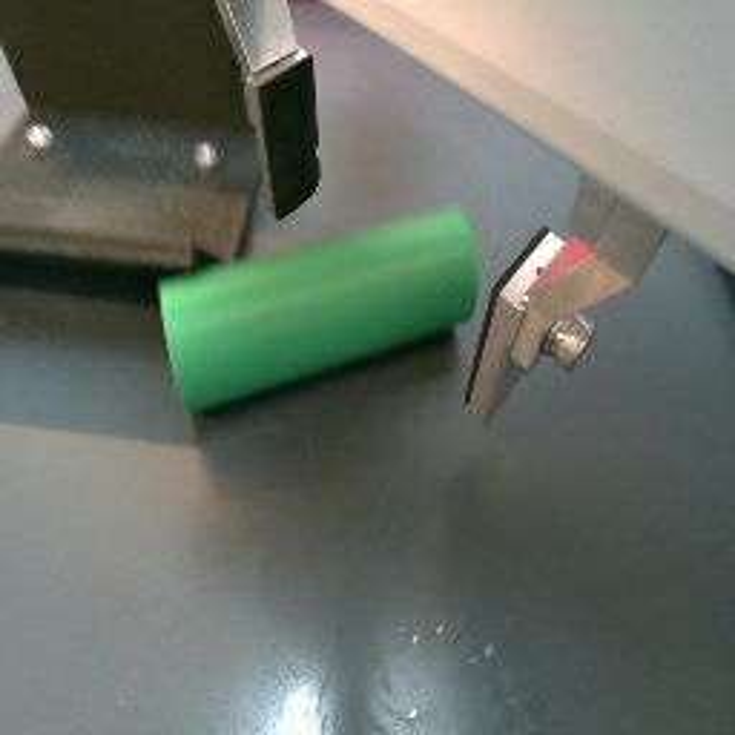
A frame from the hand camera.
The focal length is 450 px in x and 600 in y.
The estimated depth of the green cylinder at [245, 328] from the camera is 13.2 cm.
